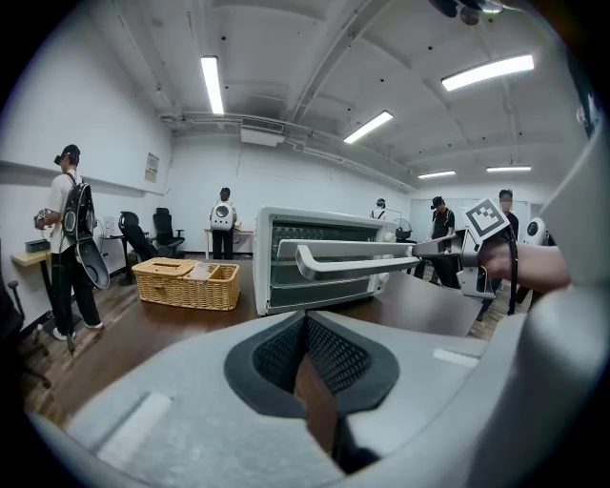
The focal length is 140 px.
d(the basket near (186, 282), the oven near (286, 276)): 10.2 in
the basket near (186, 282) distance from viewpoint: 11.7 in
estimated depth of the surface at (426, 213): 169.9 in
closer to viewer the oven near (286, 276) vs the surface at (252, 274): The oven near (286, 276)
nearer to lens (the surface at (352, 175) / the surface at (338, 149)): The surface at (338, 149)
